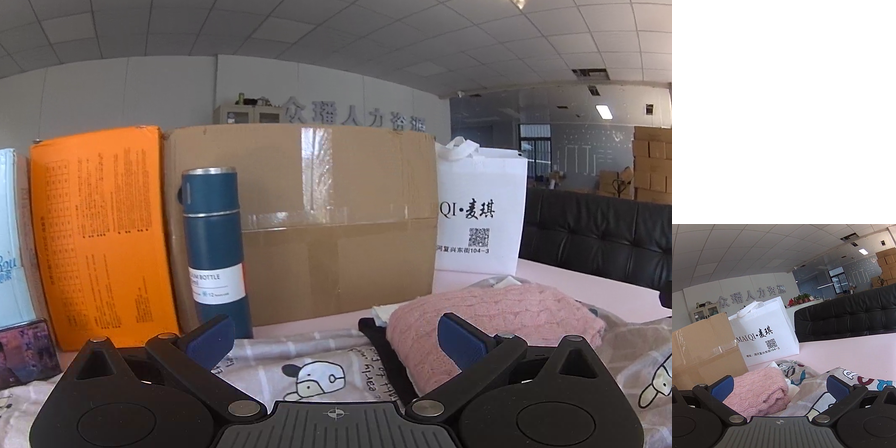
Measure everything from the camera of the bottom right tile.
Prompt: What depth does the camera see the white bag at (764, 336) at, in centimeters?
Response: approximately 61.7 centimeters

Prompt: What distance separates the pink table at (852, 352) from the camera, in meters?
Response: approximately 0.456 meters

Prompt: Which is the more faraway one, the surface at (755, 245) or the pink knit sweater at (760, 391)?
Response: the surface at (755, 245)

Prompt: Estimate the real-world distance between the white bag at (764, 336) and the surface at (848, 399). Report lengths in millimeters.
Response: approximately 561 millimeters

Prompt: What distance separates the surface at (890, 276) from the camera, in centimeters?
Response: approximately 247.5 centimeters

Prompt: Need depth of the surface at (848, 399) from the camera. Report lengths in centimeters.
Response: approximately 7.0 centimeters

